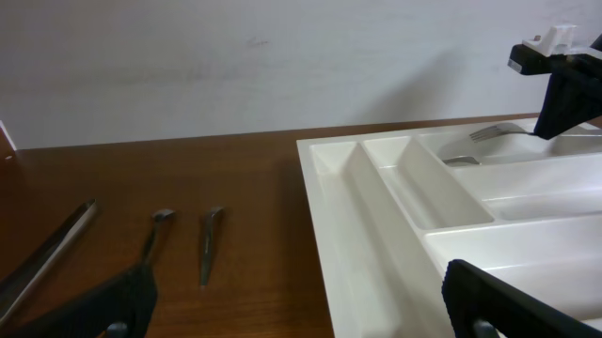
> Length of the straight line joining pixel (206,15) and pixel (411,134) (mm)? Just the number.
391
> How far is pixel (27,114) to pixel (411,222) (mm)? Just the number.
701
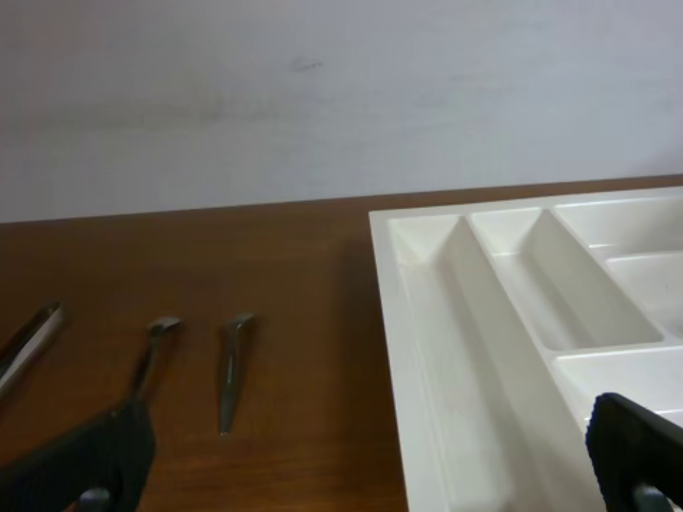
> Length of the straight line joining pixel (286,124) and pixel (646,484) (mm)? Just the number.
552
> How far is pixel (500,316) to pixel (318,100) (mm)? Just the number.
355
